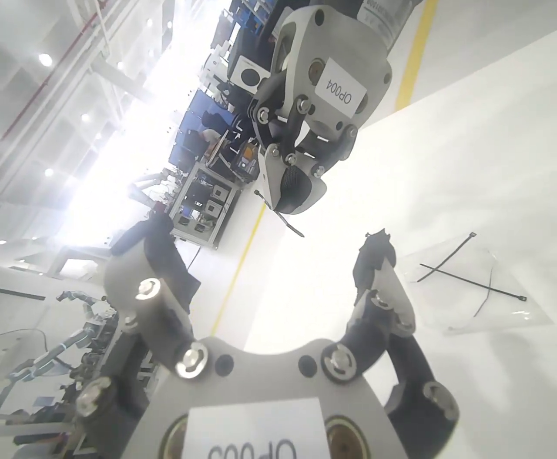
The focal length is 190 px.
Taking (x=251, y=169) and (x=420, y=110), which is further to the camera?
(x=251, y=169)

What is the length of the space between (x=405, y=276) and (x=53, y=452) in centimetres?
473.5

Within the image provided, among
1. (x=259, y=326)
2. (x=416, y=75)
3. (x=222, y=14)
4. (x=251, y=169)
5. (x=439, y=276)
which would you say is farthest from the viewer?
(x=222, y=14)

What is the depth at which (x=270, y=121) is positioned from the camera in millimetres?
147

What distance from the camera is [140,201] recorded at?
334.8 centimetres

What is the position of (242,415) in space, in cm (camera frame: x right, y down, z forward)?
(-0.6, 4.7, 4.9)

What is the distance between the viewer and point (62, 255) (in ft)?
14.488

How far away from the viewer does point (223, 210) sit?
3342 mm

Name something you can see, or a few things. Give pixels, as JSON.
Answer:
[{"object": "clear plastic sheet", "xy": [512, 313]}, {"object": "black zip tie", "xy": [282, 217]}]

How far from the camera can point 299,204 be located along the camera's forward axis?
182 millimetres

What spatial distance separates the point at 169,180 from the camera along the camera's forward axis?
11.695 feet

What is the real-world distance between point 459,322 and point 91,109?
7.228 meters

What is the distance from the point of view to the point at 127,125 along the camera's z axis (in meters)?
4.870

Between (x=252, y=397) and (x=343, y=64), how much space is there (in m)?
0.178

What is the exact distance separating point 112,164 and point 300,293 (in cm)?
614.4

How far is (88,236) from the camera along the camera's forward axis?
4.697 m

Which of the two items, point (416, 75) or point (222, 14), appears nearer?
point (416, 75)

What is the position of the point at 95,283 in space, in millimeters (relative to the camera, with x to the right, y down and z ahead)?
(-4018, 1295, 4524)
